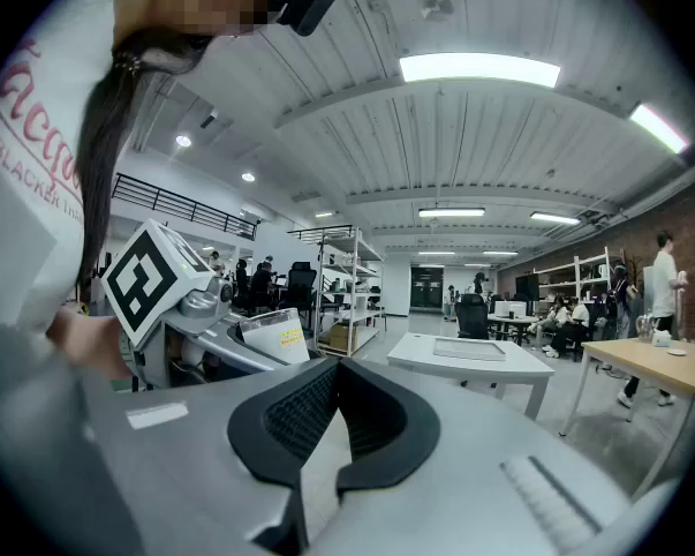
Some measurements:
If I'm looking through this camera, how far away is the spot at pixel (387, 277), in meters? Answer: 5.61 meters
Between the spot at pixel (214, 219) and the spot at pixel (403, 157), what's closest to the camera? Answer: the spot at pixel (403, 157)
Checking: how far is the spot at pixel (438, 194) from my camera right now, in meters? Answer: 2.20 meters
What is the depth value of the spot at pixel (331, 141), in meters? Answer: 1.66 meters
